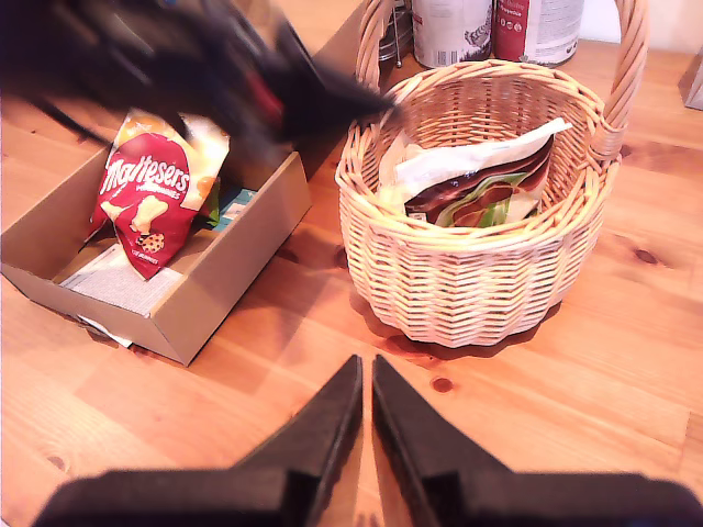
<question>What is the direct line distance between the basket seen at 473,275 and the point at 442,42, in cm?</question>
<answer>about 41.2 centimeters</answer>
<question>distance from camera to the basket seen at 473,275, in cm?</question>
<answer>about 30.1 centimeters</answer>
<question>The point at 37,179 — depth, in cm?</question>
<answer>about 59.7 centimeters</answer>
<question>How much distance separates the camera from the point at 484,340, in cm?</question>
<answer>about 35.0 centimeters</answer>
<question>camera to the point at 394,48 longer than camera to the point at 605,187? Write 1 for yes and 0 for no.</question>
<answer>1</answer>
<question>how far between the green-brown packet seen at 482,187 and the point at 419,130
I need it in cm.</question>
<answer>about 10.9 centimeters</answer>
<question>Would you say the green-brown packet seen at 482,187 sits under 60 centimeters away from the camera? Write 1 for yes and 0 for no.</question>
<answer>1</answer>
